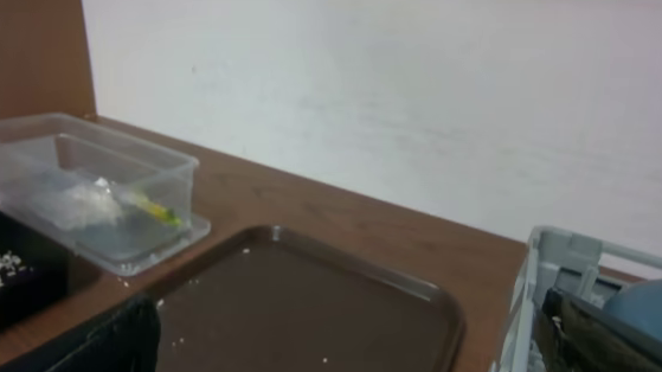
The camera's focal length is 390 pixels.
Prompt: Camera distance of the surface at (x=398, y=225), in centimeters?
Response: 60.9 centimeters

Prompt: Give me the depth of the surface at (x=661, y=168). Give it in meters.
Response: 0.484 meters

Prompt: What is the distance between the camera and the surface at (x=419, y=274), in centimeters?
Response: 49.6 centimeters

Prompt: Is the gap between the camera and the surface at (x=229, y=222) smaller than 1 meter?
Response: yes

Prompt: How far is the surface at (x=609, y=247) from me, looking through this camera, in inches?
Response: 15.7 inches

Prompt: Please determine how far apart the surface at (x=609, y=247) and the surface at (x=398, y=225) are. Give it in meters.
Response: 0.283 meters

